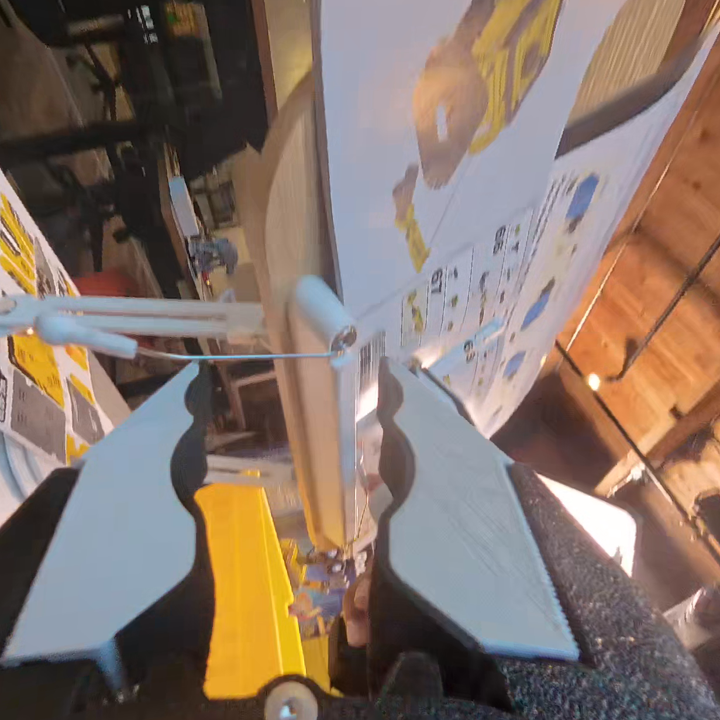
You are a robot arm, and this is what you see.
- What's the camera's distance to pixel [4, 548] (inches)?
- Around 2.6 inches
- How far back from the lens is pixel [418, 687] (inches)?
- Around 2.1 inches
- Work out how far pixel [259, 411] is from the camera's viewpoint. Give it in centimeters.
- Around 268.4 centimeters
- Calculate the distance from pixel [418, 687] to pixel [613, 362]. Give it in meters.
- Around 4.266 meters
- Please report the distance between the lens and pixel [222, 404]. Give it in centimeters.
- Around 222.5 centimeters
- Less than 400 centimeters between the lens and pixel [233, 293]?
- Yes
